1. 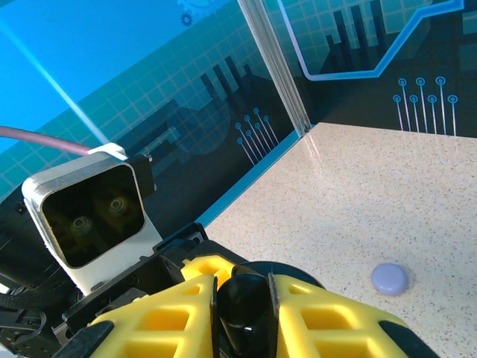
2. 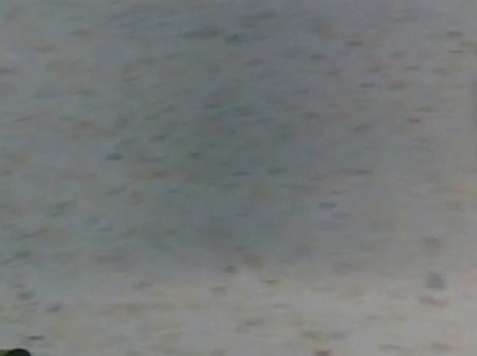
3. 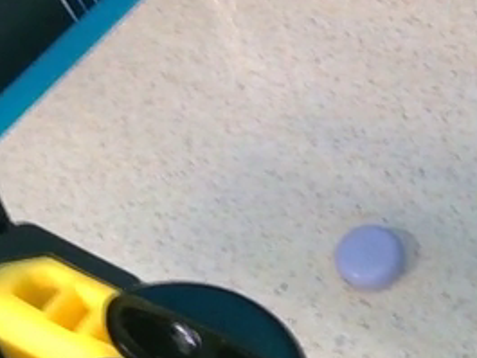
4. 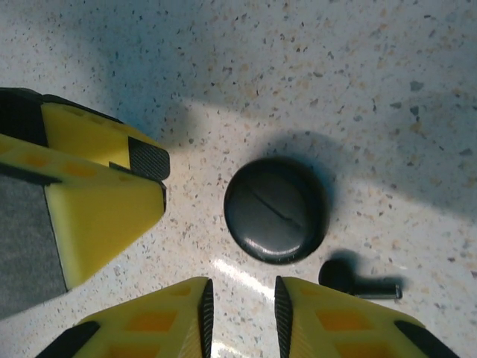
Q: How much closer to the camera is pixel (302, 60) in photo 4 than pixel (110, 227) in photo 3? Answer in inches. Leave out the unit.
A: 19.7
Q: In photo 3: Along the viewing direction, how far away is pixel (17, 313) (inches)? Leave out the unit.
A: 6.1
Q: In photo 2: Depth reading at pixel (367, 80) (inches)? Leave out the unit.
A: 9.1
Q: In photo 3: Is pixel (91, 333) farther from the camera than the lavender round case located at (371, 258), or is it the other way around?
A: lavender round case located at (371, 258)
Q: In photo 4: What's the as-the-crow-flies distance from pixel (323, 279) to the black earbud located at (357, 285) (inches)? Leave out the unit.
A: 0.6
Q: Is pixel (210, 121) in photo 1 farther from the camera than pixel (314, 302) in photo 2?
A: yes
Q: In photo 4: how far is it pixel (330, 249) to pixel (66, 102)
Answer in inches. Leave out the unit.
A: 5.7
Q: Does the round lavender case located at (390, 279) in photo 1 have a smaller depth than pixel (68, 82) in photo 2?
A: no
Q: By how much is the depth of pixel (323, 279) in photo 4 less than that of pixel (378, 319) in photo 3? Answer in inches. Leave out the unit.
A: 14.2
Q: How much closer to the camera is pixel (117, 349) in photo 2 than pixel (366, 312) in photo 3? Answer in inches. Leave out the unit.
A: 10.9
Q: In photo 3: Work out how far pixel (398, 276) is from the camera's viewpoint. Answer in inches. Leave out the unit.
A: 19.7
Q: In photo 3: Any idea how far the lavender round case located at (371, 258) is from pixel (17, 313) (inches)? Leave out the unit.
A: 14.7
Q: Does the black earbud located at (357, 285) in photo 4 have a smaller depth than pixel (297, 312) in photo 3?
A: yes
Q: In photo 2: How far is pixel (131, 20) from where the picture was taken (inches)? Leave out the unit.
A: 9.6
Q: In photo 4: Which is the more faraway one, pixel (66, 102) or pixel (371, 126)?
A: pixel (66, 102)
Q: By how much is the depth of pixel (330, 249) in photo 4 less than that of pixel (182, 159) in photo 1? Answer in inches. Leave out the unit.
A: 25.1
